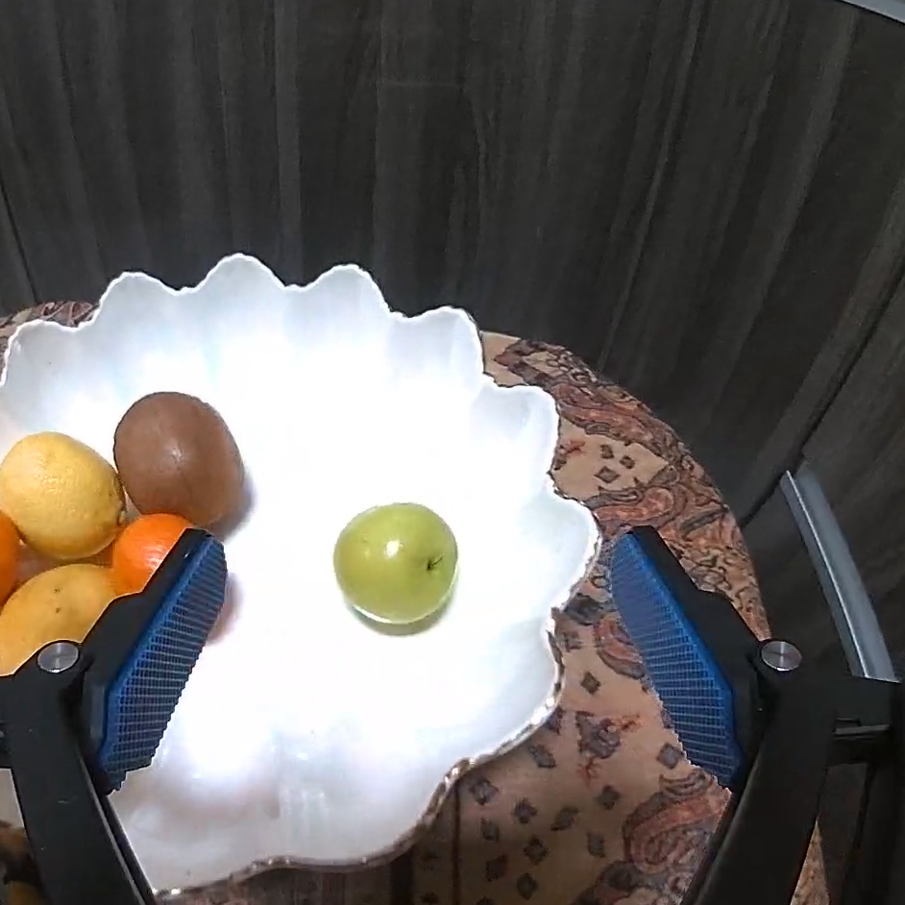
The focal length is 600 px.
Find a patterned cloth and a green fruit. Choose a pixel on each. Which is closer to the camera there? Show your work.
Patterned cloth: pixel (571, 845), depth ~ 16.3 cm
Green fruit: pixel (395, 554), depth ~ 20.5 cm
Depths: 16.3 < 20.5
Closer to the camera: patterned cloth
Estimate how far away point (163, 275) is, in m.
0.740
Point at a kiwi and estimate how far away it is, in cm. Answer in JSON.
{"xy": [176, 451], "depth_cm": 23.1}
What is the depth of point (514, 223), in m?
0.696
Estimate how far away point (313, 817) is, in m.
0.150
